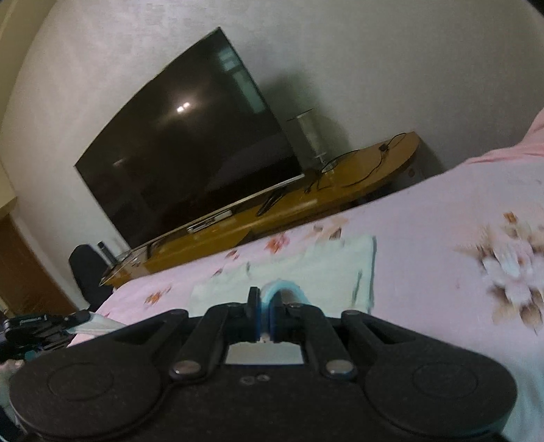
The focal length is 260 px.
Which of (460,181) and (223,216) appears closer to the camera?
(460,181)

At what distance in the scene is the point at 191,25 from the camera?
94.7 cm

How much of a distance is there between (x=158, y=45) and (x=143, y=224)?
3.251 ft

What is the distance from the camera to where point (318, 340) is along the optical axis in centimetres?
7.1

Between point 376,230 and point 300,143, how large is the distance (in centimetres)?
73.7

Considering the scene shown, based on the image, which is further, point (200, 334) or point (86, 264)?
point (86, 264)

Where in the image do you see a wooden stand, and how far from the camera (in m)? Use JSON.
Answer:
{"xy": [288, 208], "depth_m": 0.976}

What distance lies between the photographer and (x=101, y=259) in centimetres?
203.3

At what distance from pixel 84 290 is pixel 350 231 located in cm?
266.7

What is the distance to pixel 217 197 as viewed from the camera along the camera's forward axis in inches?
44.94

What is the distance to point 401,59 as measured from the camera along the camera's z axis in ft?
2.866

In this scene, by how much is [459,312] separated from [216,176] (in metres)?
1.015

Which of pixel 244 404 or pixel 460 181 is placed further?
pixel 460 181

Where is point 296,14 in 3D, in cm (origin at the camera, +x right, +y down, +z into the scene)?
(11.2, -90.4, 86.5)

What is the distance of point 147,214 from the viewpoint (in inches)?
50.41

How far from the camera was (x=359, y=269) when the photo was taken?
40.5 centimetres

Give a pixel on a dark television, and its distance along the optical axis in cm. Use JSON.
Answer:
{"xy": [188, 159], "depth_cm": 107.2}

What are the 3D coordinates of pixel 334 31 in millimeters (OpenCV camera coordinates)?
(272, -823, 879)

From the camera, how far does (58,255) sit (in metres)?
2.253
